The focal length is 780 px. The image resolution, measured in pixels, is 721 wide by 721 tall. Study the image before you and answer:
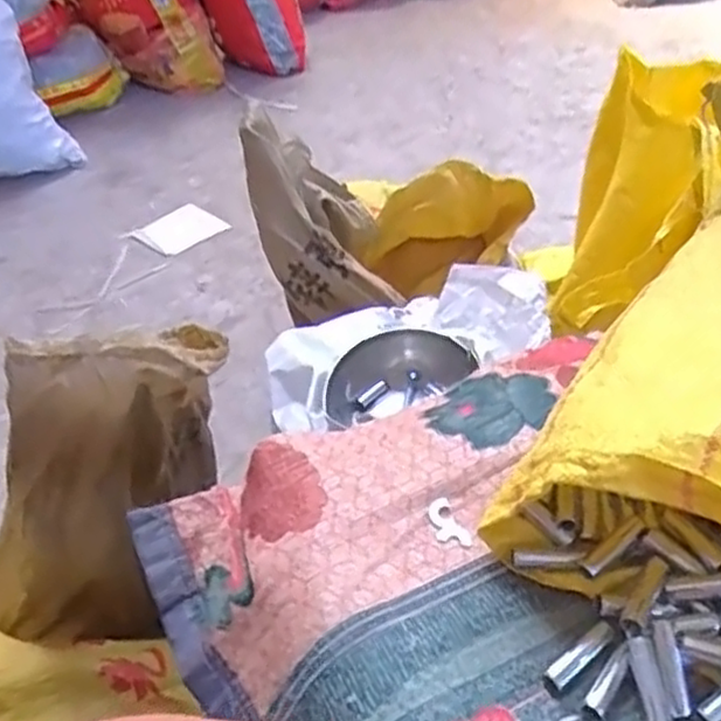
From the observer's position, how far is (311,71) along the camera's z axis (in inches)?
80.27

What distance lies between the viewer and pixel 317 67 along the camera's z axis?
2.07m

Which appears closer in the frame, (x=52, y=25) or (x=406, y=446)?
(x=406, y=446)

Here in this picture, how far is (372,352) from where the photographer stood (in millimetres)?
771

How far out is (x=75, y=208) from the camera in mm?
1598

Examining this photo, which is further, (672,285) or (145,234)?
(145,234)

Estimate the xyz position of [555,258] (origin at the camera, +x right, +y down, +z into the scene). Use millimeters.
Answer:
(350, -182, 1398)

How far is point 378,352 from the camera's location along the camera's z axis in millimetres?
775

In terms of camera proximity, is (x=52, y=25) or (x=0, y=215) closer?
(x=0, y=215)

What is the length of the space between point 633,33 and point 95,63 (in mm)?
1374

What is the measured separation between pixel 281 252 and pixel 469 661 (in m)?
0.74

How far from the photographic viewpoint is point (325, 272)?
3.467 ft

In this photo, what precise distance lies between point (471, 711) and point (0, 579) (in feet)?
1.68

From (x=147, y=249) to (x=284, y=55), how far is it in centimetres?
84.5

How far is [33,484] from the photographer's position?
2.104 feet

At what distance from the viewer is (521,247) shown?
4.877ft

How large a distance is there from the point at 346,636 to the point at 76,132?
1684 mm

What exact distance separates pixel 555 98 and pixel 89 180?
3.610 ft

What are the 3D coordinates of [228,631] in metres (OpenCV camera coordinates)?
(-0.073, 0.149, 0.433)

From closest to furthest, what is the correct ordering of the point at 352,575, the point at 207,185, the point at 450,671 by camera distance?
the point at 450,671
the point at 352,575
the point at 207,185

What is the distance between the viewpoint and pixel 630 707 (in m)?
0.37

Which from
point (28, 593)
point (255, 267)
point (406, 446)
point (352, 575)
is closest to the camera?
point (352, 575)

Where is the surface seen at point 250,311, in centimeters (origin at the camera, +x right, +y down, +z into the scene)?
(-19.8, -8.9, 141.1)
